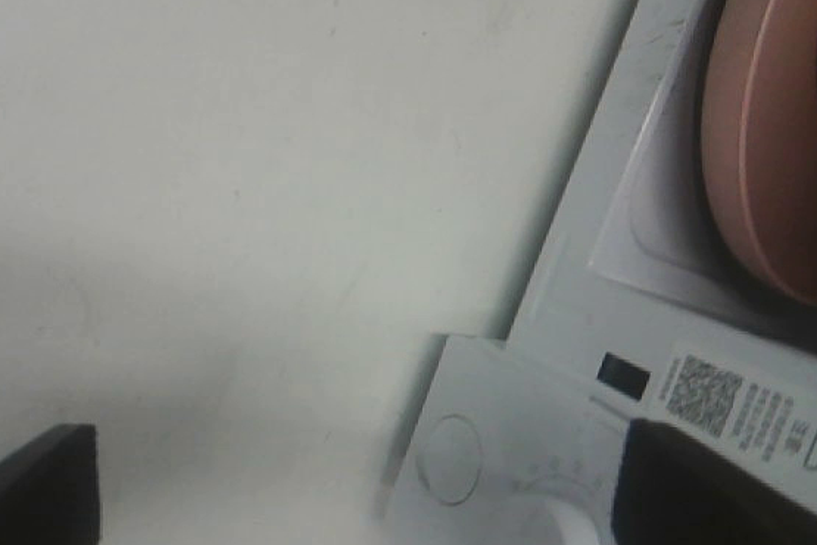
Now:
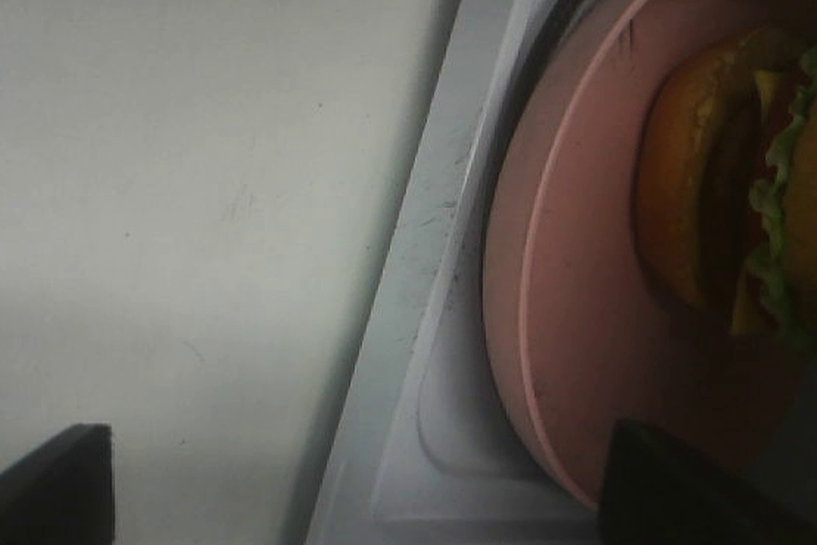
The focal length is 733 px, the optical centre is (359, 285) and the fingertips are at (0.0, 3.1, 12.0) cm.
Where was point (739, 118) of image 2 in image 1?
out of view
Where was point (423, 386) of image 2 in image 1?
[638, 178]
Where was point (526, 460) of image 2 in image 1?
[715, 260]
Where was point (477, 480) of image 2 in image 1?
[673, 267]
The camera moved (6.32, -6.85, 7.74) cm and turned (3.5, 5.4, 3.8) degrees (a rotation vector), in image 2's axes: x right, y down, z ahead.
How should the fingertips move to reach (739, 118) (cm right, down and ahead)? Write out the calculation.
Match in image 1: out of view, so can't triangulate
Estimated depth ≈ 25.5 cm
Right of the camera ≈ 13.1 cm
Down from the camera ≈ -5.7 cm
Offset = (right, down, depth) - fingertips = (13.1, -5.7, 25.5) - (0.0, 3.1, 12.0) = (13.1, -8.8, 13.5) cm
Would the fingertips close on that exact spot? no
